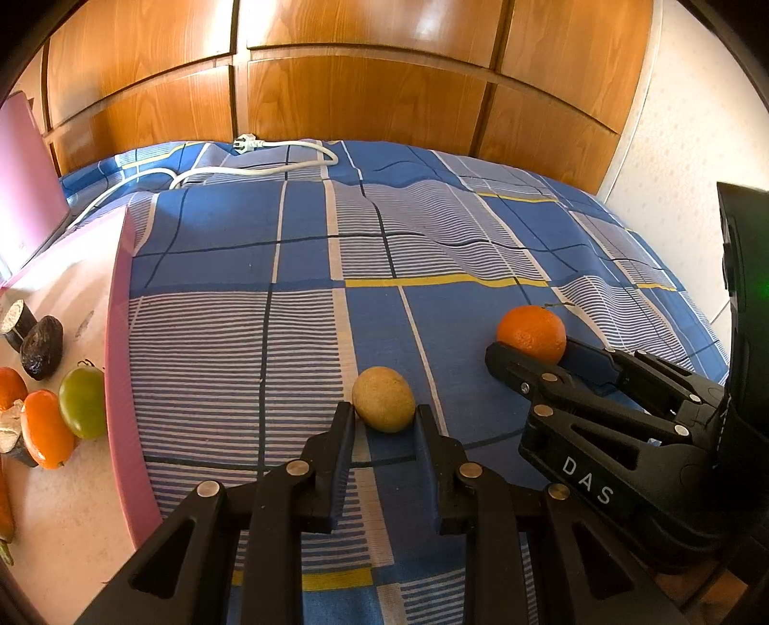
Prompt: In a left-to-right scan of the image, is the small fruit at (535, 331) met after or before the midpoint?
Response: after

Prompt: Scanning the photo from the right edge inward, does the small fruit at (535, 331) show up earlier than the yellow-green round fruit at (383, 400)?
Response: yes

